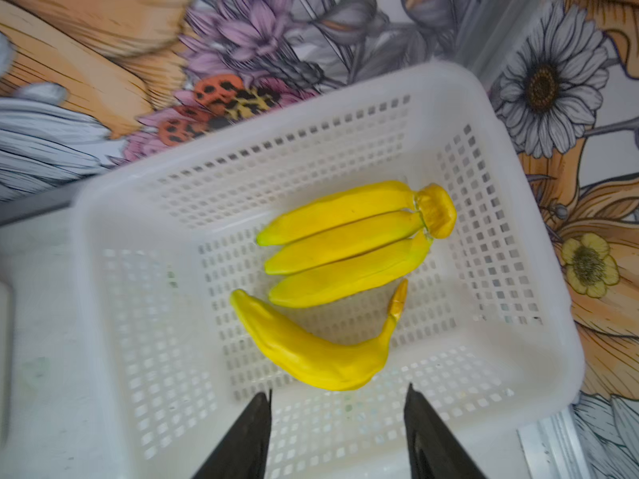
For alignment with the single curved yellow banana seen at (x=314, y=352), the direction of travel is left.
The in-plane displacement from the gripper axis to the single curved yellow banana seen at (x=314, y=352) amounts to 0.9 inches left and 3.9 inches down.
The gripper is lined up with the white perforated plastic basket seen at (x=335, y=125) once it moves 0.2 inches left and 2.9 inches up.
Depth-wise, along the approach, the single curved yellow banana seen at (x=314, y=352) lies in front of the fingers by 4.7 inches.
